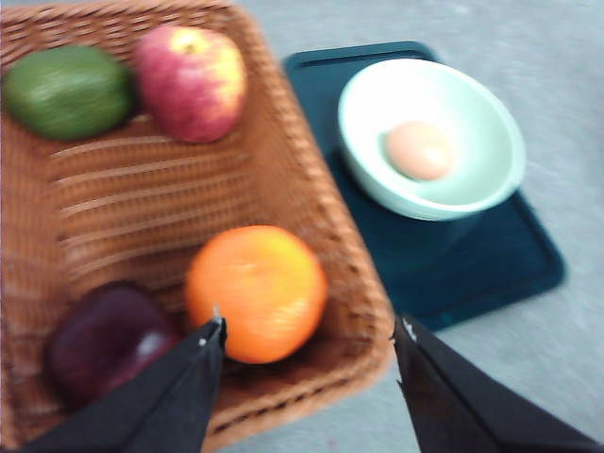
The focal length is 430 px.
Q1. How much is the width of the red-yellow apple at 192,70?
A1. about 69 mm

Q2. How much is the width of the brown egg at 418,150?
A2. about 54 mm

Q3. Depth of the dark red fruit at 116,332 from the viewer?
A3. about 201 mm

